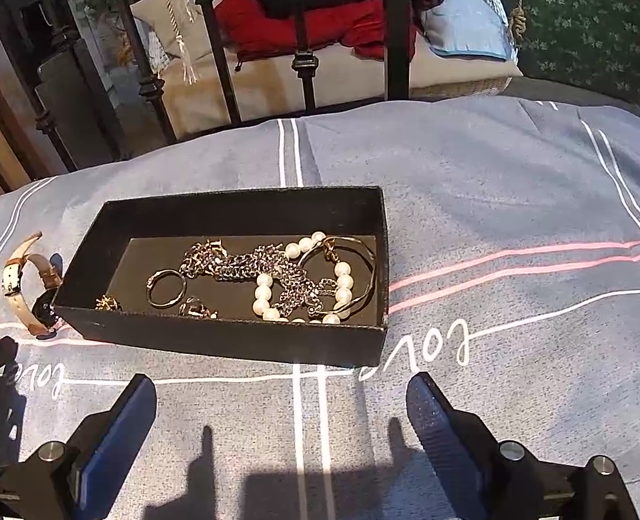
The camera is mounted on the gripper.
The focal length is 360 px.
range to the spot at pixel x=66, y=476 ... 57 mm
relative depth the spot at pixel x=177, y=238 wrt the spot at pixel x=427, y=250 ... 38 mm
farther target (the spot at pixel x=161, y=361, the spot at pixel x=36, y=55) ... the spot at pixel x=36, y=55
the spot at pixel x=416, y=477 depth (from camera) ... 141 mm
sensor-to-spot at pixel x=172, y=46 distance ... 925 mm
spatial distance the spot at pixel x=36, y=55 to the spot at pixel x=177, y=238 ... 1001 mm
